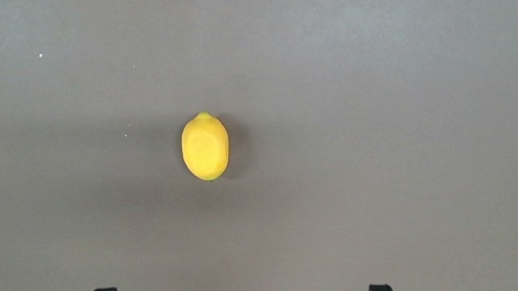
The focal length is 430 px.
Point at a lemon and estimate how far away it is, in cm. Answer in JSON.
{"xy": [204, 137], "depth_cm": 54.2}
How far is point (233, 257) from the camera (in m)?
0.626
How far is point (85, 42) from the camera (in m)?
0.581
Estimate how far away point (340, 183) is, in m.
0.599
